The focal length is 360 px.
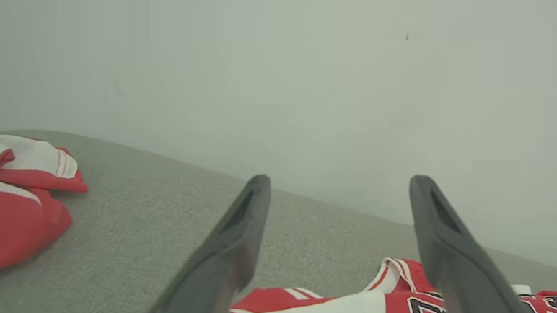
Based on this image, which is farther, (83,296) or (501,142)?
(501,142)

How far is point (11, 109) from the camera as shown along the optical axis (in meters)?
0.602

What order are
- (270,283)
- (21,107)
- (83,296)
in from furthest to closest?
(21,107)
(270,283)
(83,296)

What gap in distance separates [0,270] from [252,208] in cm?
23.8

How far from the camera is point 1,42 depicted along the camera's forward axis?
0.566 m

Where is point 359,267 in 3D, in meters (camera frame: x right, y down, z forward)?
(0.079, 0.109, 0.335)

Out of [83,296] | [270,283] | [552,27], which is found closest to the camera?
[83,296]

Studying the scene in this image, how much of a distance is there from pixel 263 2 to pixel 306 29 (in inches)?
2.84

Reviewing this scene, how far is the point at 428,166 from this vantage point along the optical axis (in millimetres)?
586

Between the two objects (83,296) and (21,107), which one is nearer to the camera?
(83,296)

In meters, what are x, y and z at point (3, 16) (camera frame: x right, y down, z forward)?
(-0.395, -0.203, 0.553)

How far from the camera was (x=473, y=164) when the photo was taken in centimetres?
58.0

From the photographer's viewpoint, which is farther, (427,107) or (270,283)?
(427,107)

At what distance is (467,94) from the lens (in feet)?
1.767

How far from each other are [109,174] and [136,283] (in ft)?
0.517

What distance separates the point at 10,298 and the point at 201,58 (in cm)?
39.9

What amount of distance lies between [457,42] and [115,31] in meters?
0.515

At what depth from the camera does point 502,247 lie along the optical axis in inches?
24.97

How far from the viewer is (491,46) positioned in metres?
0.509

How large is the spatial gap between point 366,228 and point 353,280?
0.115 meters

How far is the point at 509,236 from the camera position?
0.627 meters

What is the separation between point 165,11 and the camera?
0.533 meters

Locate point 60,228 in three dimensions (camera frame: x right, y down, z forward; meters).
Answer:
(-0.157, 0.053, 0.281)
